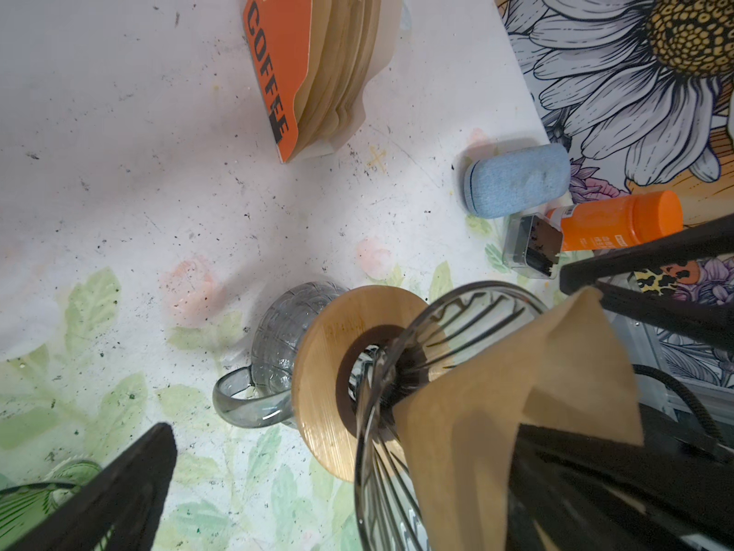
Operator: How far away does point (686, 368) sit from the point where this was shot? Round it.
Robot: Around 58 centimeters.
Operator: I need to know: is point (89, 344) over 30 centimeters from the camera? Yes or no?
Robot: No
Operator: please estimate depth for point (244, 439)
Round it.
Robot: 24 centimeters.
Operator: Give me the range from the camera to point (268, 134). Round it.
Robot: Somewhere near 25 centimeters.
